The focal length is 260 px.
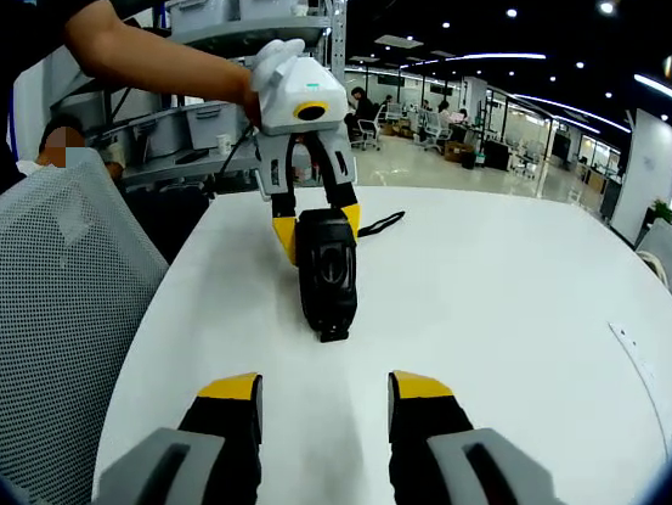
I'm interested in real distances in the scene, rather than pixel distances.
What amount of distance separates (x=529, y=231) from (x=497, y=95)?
6659 millimetres

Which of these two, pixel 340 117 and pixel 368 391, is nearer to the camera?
pixel 368 391

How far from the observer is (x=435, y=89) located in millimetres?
5083

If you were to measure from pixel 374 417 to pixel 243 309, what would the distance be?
152 millimetres

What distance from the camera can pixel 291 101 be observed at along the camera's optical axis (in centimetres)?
17.2

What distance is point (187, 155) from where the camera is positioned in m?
0.920

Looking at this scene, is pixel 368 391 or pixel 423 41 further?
pixel 423 41

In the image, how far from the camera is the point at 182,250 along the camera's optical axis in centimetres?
30.6

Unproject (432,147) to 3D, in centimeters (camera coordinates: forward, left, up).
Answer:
(483.0, -203.2, 219.4)

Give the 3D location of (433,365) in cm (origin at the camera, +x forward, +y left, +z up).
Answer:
(18.3, -7.9, -9.1)

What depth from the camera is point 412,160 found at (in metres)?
4.030

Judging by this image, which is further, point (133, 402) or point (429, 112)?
point (429, 112)

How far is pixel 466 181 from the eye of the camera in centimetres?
329.0

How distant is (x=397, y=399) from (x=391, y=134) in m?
6.101

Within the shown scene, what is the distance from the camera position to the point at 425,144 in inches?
186.47

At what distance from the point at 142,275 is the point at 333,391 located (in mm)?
258

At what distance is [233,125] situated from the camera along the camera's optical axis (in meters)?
0.989
